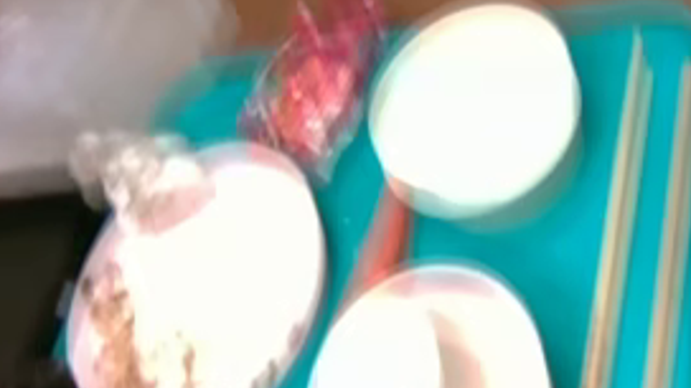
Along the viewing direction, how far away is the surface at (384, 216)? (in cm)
48.3 cm
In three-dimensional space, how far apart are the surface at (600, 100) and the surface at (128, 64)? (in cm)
34.8 cm
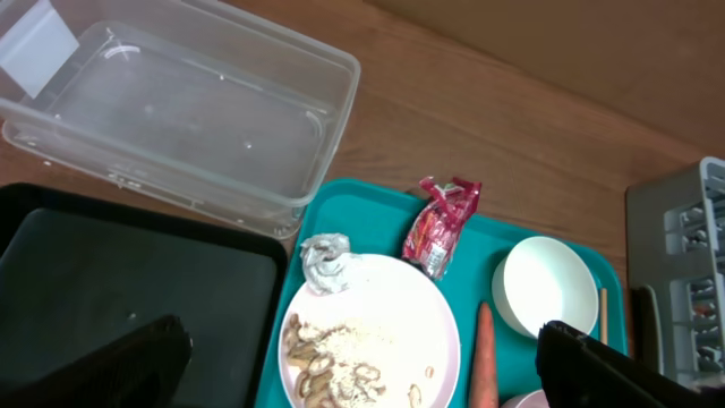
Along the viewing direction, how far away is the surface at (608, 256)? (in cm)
50.3 cm
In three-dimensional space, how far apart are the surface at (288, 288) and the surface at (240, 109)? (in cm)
22.8 cm
